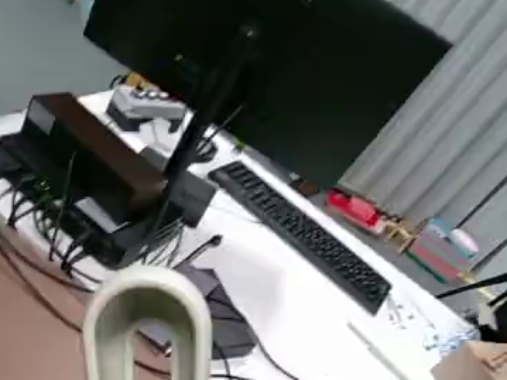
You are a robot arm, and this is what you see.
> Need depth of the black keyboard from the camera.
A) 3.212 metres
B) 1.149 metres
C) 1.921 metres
B
